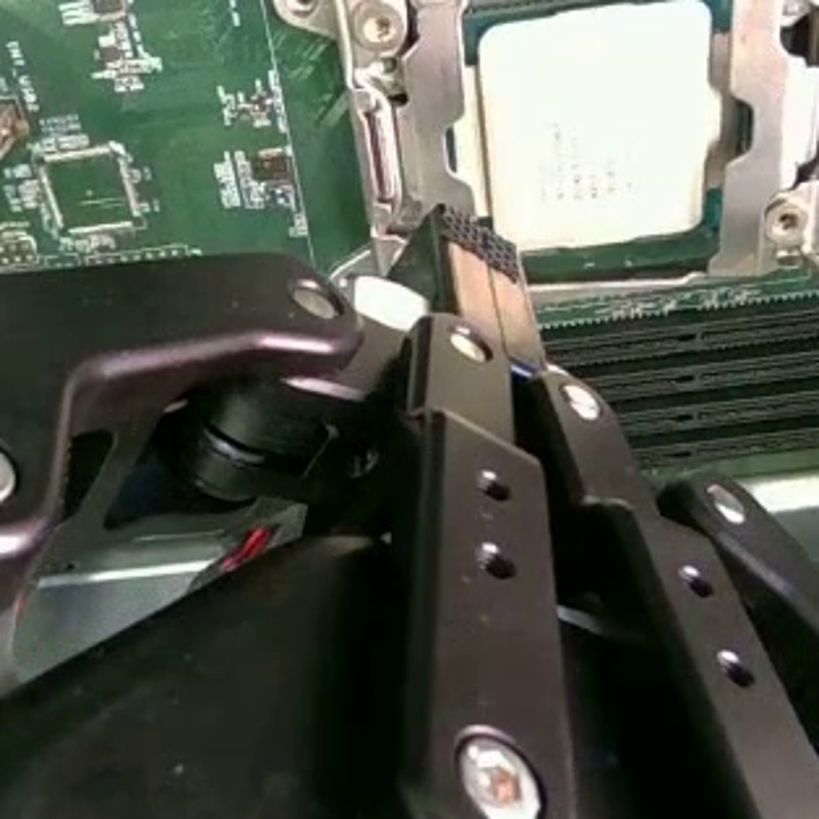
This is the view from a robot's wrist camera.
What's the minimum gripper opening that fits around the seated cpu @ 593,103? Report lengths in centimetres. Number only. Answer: 4.2
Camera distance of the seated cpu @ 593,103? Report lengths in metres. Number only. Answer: 0.174
